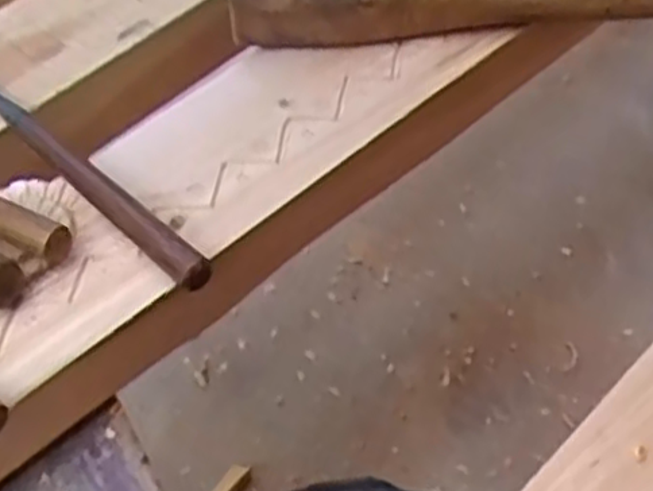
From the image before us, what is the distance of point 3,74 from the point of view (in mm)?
527

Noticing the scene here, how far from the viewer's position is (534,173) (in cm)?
125.6

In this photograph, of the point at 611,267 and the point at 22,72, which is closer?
the point at 22,72

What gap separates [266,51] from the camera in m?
0.515

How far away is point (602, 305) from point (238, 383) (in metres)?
0.505

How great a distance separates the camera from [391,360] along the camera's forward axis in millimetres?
1080

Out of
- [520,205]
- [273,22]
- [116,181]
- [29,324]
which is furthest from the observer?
[520,205]

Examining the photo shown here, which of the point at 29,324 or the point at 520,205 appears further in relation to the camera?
the point at 520,205

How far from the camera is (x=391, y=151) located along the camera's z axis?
0.492 metres

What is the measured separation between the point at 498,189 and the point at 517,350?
0.270 m

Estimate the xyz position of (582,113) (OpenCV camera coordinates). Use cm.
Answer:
(42.7, -22.0, 137.3)

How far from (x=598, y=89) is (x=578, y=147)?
151mm

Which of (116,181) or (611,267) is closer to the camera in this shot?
(116,181)

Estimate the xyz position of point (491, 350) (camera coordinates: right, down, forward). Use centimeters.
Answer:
(21.8, 13.8, 108.5)

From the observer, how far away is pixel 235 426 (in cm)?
102.4

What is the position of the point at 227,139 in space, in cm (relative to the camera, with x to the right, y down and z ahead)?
(-5.6, -6.0, 47.6)

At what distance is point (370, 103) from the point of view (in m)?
0.490

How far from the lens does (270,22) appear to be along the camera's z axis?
0.498m

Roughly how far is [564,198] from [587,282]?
0.152 metres

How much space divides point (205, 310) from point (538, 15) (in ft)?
0.886

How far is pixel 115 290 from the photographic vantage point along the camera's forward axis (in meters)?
0.413

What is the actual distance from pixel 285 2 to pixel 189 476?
67.0 centimetres

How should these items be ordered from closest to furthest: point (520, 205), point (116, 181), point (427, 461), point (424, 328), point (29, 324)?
point (29, 324) < point (116, 181) < point (427, 461) < point (424, 328) < point (520, 205)
